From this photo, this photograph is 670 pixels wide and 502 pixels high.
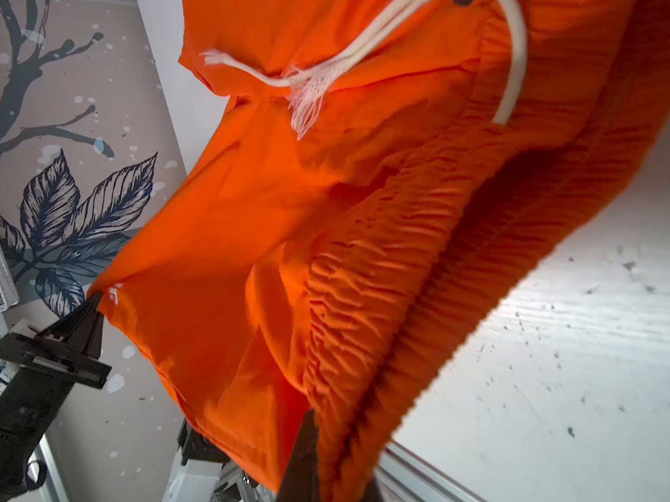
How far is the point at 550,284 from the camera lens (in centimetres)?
14.6

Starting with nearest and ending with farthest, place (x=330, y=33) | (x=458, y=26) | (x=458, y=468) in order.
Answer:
(x=458, y=26), (x=330, y=33), (x=458, y=468)

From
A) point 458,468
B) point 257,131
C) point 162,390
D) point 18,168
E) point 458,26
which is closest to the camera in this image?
point 458,26

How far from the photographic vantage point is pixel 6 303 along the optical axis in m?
0.494

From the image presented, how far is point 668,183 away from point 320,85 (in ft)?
0.590

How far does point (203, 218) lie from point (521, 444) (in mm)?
302

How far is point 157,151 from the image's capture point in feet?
2.231

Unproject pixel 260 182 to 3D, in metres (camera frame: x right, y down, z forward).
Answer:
(-0.067, -0.058, 0.275)

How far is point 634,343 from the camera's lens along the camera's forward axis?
128mm

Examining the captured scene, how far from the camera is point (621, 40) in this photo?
0.314 ft

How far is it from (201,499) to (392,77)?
0.487 m

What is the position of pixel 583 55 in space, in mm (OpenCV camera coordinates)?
(79, -58, 98)

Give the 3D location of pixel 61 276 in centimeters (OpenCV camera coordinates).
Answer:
(-53.1, 4.6, 58.3)

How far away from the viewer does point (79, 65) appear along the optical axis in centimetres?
60.3

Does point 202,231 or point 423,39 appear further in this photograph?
point 202,231

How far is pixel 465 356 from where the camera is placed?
0.645ft

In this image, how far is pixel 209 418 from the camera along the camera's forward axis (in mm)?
202

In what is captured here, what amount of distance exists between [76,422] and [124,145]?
53.1 cm

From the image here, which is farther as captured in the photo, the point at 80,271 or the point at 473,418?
the point at 80,271

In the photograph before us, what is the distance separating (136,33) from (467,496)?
92.0cm

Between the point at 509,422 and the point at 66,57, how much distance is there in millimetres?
878

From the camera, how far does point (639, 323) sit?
125 millimetres

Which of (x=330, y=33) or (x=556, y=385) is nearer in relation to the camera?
(x=556, y=385)
